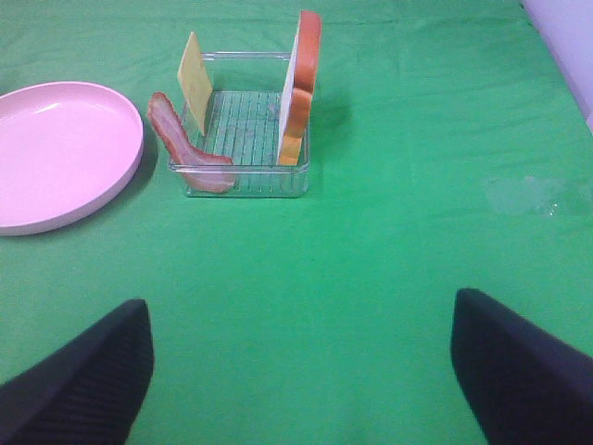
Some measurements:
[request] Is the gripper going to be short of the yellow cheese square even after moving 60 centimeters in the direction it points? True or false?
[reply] false
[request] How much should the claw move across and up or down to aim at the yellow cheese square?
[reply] left 10.2 centimeters / up 1.7 centimeters
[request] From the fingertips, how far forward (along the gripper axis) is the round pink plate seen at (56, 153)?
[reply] approximately 37.6 centimeters
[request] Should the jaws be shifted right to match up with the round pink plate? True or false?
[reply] false
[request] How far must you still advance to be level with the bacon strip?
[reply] approximately 34.1 centimeters
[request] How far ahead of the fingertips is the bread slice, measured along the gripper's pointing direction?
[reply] approximately 32.0 centimeters
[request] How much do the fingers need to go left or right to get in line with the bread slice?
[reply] right 1.2 centimeters
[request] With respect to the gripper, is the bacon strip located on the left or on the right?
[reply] left
